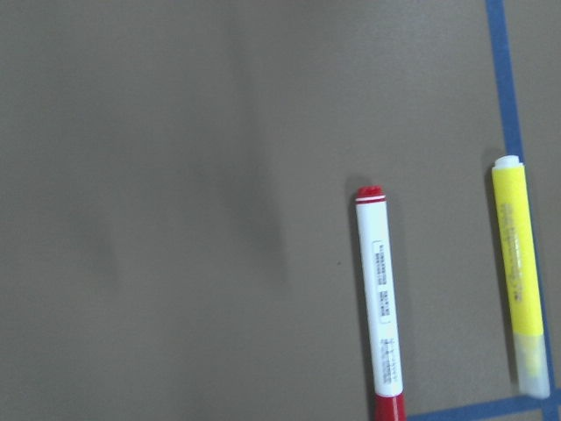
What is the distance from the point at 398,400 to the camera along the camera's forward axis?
0.224 meters

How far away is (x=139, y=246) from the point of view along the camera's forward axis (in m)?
0.228

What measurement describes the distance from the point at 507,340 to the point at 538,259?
51 mm

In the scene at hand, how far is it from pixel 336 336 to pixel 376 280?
42 mm

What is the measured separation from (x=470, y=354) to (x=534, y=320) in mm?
40

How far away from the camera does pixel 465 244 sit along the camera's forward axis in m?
0.233

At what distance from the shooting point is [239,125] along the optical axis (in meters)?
0.227

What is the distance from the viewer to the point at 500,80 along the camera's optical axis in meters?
0.230

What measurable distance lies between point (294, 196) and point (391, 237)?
2.38 inches

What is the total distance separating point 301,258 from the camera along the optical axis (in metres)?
0.231

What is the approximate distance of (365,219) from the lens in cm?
21.9

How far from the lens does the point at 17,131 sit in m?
0.223

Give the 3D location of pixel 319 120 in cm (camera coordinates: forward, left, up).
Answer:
(22.8, -2.2, 5.1)

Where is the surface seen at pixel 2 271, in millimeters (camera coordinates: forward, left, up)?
(226, 155, -33)

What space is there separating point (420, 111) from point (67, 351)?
240 mm

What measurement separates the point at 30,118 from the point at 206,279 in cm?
13.1

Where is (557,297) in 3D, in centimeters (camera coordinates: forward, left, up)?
(23.6, -16.2, -5.0)

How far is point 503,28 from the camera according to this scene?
0.229 meters
